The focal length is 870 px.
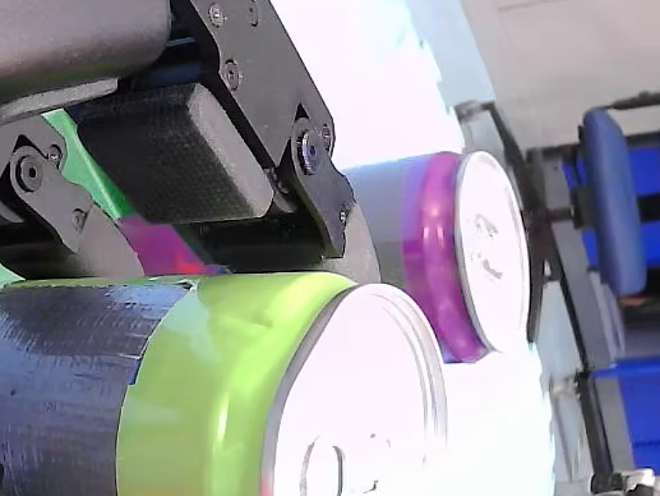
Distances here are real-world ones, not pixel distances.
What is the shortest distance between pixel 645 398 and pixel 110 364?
10.757ft

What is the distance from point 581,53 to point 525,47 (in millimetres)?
181

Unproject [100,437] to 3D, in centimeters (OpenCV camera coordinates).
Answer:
(-3.2, 2.7, 11.7)

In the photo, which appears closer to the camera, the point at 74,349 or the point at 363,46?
the point at 74,349

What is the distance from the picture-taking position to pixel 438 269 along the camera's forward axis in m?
0.20

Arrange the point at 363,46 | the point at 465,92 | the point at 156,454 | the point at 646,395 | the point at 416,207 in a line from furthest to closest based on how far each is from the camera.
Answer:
1. the point at 646,395
2. the point at 465,92
3. the point at 363,46
4. the point at 416,207
5. the point at 156,454

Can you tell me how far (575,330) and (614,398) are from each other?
1.250 feet

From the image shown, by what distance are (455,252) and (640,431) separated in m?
3.32

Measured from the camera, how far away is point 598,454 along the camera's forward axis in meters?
2.95

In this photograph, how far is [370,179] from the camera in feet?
0.73

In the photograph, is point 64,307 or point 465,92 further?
point 465,92

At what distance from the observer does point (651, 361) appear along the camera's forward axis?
2.86 meters

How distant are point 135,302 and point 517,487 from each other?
1.933ft

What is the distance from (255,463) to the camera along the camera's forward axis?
0.11 metres

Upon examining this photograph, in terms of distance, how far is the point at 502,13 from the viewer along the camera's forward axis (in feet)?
8.05

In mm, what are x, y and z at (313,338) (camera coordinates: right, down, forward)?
(-2, 13, 123)

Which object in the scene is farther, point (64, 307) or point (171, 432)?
point (64, 307)

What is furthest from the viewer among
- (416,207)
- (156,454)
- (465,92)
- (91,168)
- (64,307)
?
(465,92)

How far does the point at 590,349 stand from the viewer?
2.99m

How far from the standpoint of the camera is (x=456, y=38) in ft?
7.72

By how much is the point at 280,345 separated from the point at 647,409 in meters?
3.32

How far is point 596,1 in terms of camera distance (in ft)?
7.58

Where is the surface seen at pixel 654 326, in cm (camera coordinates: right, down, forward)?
(126.7, 27.7, 306.8)
